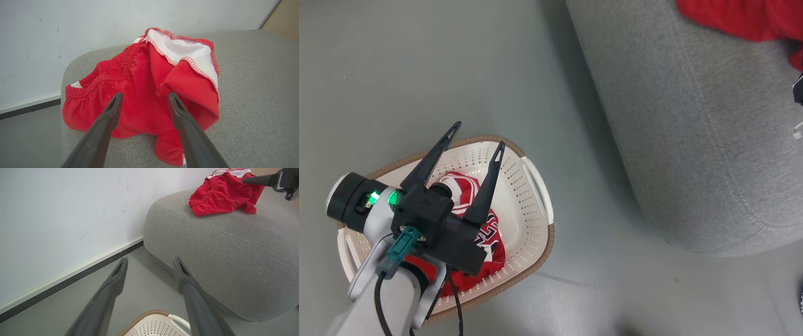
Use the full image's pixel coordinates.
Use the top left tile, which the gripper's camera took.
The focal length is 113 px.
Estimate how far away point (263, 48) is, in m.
0.30
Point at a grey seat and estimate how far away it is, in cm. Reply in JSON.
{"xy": [256, 93], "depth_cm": 18.6}
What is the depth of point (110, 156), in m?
0.13
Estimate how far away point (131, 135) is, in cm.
14.1
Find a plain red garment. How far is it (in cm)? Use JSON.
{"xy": [145, 70], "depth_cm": 15.2}
